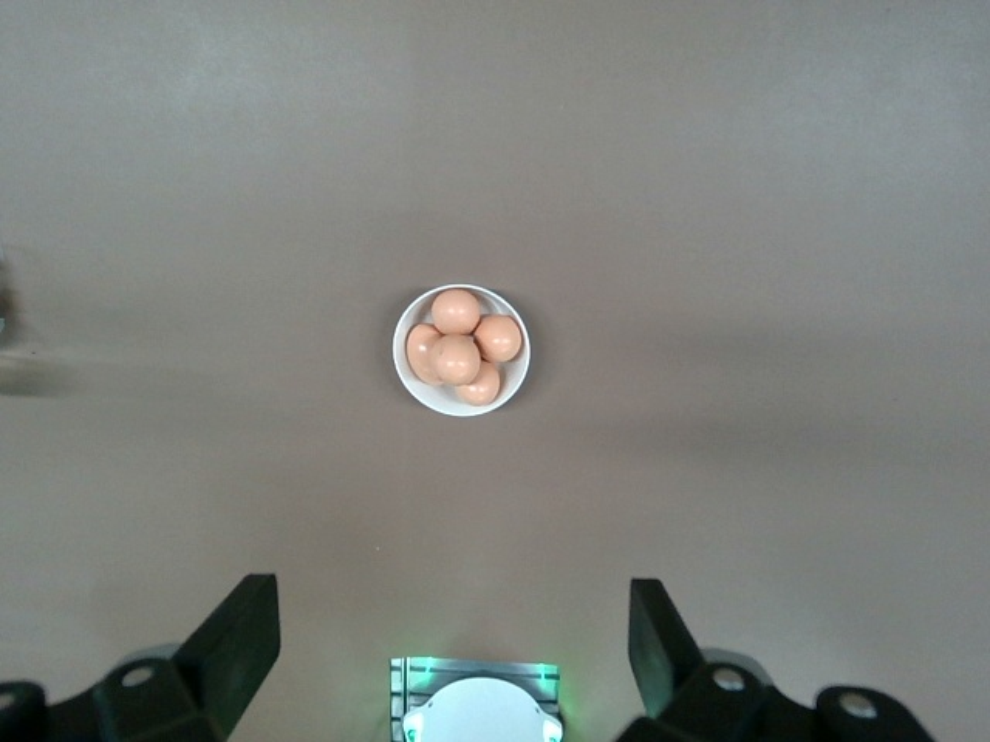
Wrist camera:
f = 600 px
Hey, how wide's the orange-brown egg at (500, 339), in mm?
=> Edge to edge, the orange-brown egg at (500, 339) spans 39 millimeters.
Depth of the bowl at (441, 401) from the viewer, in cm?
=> The camera is separated from the bowl at (441, 401) by 54.6 centimeters.
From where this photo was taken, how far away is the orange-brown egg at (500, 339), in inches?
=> The depth of the orange-brown egg at (500, 339) is 20.1 inches.
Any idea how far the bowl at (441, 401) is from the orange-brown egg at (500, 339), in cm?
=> The estimated distance from the orange-brown egg at (500, 339) to the bowl at (441, 401) is 8.4 centimeters.
